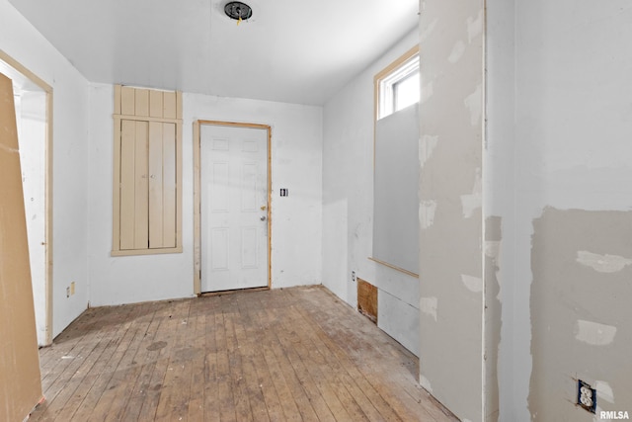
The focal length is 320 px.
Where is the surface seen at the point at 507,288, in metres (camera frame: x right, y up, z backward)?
(0.98, -0.40, -1.66)

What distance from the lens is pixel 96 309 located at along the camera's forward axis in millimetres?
3521

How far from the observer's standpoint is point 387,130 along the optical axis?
280 cm

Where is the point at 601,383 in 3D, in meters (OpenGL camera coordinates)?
(1.15, -0.70, -1.30)

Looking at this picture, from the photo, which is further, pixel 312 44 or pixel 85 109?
pixel 85 109

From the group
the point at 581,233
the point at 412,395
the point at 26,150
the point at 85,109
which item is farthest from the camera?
the point at 85,109

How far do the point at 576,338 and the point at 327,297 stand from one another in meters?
2.80

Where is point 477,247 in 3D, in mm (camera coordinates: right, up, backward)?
(819, -185, -1638)

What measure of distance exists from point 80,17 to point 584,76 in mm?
3130

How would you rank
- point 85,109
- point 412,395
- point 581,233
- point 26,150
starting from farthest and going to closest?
point 85,109 → point 26,150 → point 412,395 → point 581,233

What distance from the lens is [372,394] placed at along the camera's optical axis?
2.00 meters

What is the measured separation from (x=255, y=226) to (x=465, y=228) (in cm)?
302

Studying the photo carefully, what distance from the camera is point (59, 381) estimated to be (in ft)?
6.99

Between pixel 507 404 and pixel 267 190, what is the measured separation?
11.0 feet

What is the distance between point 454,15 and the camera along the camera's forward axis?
1.76m

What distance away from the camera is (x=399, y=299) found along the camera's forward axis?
9.04 ft

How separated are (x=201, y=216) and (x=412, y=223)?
2.66 m

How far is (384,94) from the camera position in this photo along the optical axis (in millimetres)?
3082

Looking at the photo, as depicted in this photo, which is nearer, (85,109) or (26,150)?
(26,150)

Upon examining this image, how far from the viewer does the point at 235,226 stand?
13.7 feet

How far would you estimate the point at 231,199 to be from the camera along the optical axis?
4152 mm

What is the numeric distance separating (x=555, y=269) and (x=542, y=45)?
3.43 ft

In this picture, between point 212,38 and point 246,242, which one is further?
point 246,242
